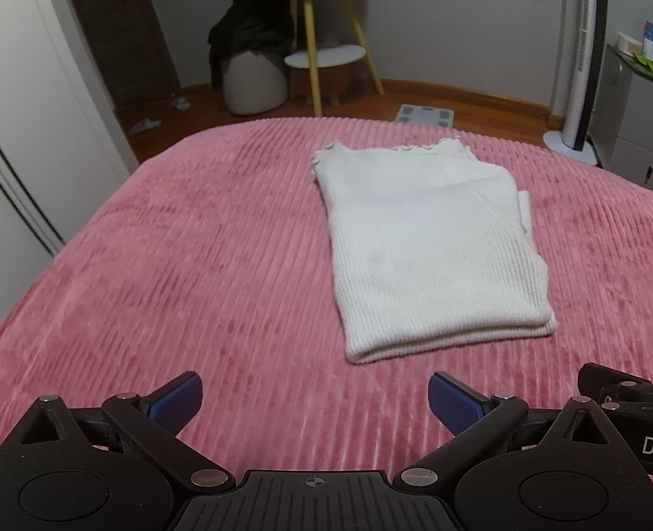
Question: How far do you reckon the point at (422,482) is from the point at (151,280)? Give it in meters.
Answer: Roughly 0.400 meters in a straight line.

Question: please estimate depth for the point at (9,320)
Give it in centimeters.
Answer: Depth: 40.0 centimeters.

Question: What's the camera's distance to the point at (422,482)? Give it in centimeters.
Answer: The camera is 6.1 centimeters from the point at (422,482).

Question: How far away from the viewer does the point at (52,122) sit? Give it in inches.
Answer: About 35.6 inches.

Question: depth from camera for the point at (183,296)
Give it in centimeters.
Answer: 36.7 centimeters.

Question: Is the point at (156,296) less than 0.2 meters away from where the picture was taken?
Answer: No

